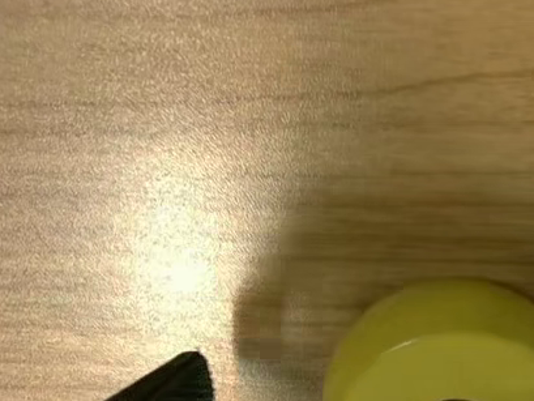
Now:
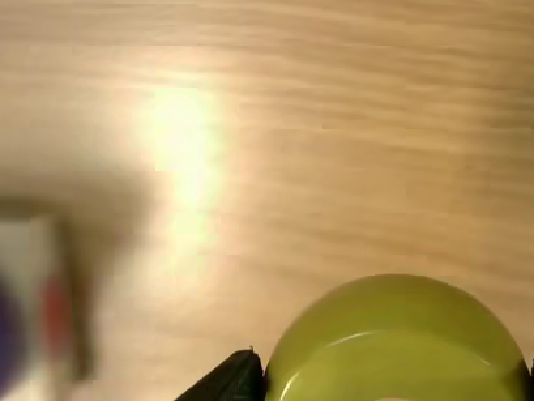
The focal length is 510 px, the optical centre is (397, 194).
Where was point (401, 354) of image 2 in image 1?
moved
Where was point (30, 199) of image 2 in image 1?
out of view
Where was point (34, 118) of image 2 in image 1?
out of view
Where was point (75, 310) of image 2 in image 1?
out of view
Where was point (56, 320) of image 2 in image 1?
out of view
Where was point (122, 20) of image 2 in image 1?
out of view
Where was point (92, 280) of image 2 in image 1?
out of view
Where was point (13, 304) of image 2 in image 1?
out of view
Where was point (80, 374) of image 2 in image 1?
out of view
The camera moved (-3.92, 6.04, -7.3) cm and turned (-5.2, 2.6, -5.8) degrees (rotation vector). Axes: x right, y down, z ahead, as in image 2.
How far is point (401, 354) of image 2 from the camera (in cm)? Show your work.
Match in image 1: it moved, so can't triangulate
Estimated depth ≈ 8.2 cm
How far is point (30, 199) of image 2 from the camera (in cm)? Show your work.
Match in image 1: out of view, so can't triangulate
Estimated depth ≈ 19.4 cm
